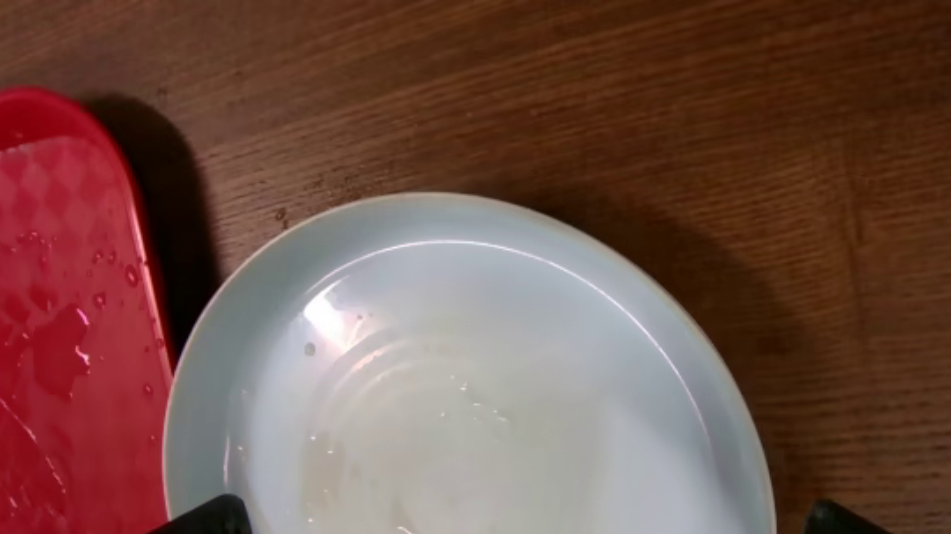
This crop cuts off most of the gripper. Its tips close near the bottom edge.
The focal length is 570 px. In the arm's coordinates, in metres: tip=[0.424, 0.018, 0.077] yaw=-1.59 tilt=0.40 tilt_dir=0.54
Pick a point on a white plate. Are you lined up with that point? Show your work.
White plate: pixel (457, 404)
Going straight down, the gripper lands at: (581, 409)
Error right in the picture ≈ -0.039 m
Error up in the picture ≈ -0.001 m
Picture right, in the arm's axes = (cos(yaw), sin(yaw)) = (cos(-1.59), sin(-1.59)) = (-0.019, -1.000)
Picture up, in the arm's axes = (-sin(yaw), cos(yaw)) = (1.000, -0.019)
Move = error right · picture right + error up · picture up = -0.039 · (-0.019, -1.000) + (-0.001) · (1.000, -0.019) = (0.000, 0.039) m
Goal = tip + move = (0.424, 0.018) + (0.000, 0.039) = (0.424, 0.057) m
Length of the move = √(0.000² + 0.039²) = 0.039 m
Lined up (within 0.02 m)? 0.039 ≥ 0.02, so no
